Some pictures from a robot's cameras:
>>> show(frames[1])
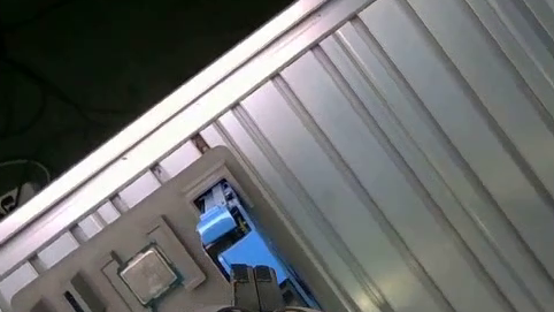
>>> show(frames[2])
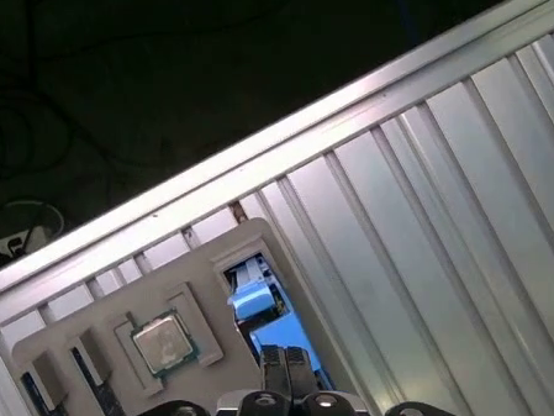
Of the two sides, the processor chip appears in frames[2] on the left.
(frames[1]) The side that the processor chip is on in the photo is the left.
